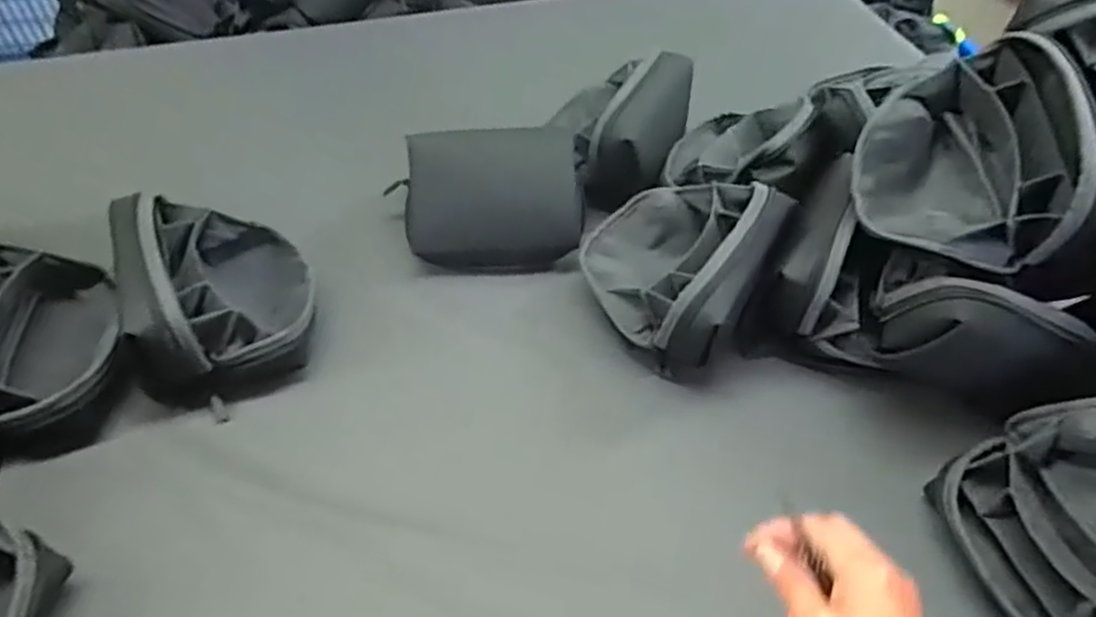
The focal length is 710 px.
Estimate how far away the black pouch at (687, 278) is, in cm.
61.9
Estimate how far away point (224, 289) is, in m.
0.54
